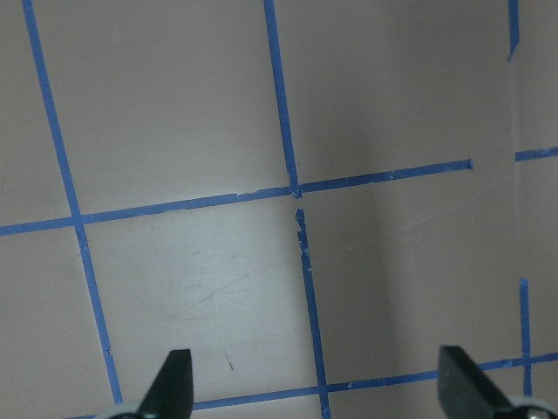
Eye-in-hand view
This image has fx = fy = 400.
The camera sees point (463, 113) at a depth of 42.2 centimetres.
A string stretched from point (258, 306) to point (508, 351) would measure 29.5 centimetres.
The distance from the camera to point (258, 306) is 45.7 centimetres.
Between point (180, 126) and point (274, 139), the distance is 9.9 centimetres.
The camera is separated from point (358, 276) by 45.2 centimetres.
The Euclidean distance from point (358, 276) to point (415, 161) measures 14.0 centimetres.
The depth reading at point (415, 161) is 43.0 centimetres.
